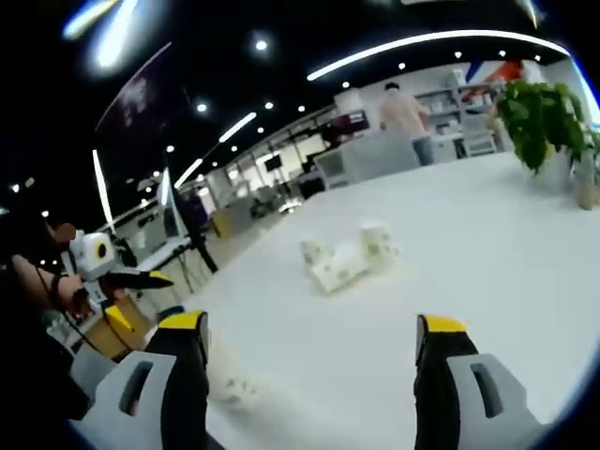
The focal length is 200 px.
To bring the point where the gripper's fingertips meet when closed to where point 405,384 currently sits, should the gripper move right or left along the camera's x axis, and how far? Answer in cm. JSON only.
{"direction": "right", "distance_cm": 7.9}

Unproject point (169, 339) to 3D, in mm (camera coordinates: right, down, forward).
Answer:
(-65, 52, 64)

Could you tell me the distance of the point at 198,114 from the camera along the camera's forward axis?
299.1cm

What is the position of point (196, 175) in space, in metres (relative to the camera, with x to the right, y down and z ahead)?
(-3.073, -1.414, 4.603)

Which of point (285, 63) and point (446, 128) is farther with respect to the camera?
point (446, 128)

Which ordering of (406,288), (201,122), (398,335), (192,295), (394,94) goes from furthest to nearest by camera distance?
(201,122), (394,94), (192,295), (406,288), (398,335)

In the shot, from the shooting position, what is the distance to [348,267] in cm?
30.3

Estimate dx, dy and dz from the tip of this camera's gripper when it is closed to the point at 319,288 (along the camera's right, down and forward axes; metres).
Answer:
(0.004, 0.052, 0.218)

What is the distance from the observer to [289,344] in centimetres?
24.1

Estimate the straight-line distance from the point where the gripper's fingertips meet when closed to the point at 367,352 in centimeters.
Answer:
11.7

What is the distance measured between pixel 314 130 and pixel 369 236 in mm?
5602

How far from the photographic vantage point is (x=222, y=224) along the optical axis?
15.650 ft

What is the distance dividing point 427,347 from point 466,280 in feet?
0.692

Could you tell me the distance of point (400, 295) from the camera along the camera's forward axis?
24.8 cm

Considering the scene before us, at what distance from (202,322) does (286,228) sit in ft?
2.355

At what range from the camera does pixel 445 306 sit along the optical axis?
191mm

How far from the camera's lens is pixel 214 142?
14.579 ft

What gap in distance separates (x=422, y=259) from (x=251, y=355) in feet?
1.021

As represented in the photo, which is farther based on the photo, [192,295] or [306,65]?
[306,65]

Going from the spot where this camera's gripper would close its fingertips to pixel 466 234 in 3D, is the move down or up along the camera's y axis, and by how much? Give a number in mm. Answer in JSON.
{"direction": "up", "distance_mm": 43}

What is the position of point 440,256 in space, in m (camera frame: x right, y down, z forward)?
(0.217, 0.047, 0.280)

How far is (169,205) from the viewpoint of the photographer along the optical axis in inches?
21.25

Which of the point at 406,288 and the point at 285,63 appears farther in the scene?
the point at 285,63

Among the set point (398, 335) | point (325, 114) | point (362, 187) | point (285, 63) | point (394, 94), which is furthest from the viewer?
point (325, 114)

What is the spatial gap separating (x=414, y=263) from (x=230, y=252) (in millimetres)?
3868

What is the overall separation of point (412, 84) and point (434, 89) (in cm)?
54.9

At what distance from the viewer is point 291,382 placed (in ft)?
0.591
